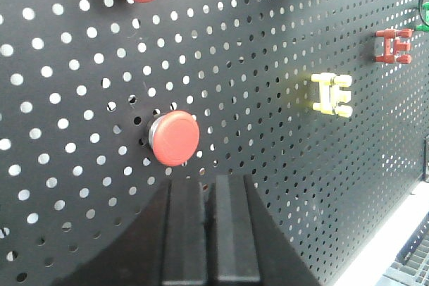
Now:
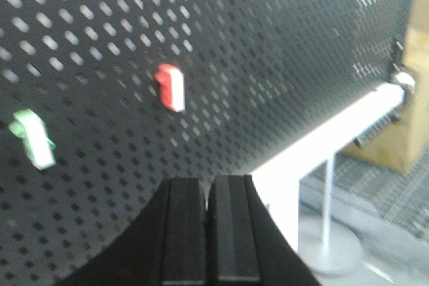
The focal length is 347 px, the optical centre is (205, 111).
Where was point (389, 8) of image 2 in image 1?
[415, 111]
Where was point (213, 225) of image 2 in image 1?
on the gripper
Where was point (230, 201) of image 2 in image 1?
on the gripper
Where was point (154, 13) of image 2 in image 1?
hidden
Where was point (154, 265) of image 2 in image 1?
on the gripper
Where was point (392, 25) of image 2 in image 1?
[420, 124]
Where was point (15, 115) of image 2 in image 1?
out of view
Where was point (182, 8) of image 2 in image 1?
hidden
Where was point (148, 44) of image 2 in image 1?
hidden
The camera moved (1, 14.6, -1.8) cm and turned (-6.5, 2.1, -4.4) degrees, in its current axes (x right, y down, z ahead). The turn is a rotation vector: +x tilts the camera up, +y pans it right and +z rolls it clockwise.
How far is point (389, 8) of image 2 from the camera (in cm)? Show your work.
Match in image 1: (415, 111)
Lens distortion: small
Corrected for the turn = (415, 111) rotated by (6.5, -2.1, 4.4) degrees = (400, 87)
Parallax in y = 87 − 8 = 79 px
Pixels from centre = 87 − 111 = -24 px
Depth = (focal length × move down − pixels from centre × move ahead) ÷ parallax = (347 × 14.6 − (-24) × (-1.8)) ÷ 79 = (5066.2 − 43.2) ÷ 79 = 5023 ÷ 79 = 63.6 cm
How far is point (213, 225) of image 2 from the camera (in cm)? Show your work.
Match in image 1: it moves with the camera, so can't triangulate
Depth ≈ 8.6 cm
